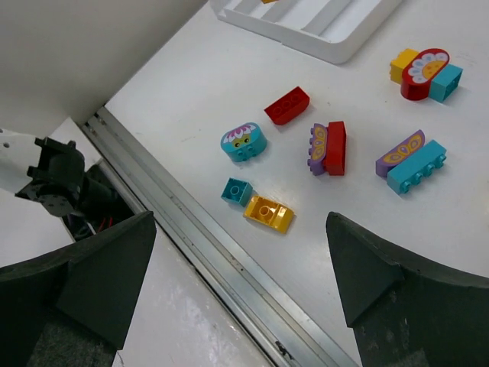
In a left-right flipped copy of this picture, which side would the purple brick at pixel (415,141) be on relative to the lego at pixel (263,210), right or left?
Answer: left
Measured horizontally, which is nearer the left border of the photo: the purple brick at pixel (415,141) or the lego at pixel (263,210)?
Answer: the lego
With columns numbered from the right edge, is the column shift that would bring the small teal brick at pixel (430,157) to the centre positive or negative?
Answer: positive
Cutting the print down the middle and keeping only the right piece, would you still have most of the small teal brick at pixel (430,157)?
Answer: yes
